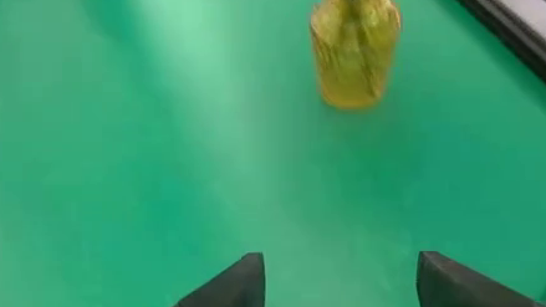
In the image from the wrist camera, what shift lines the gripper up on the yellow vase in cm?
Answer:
3.2 right; 5.1 up
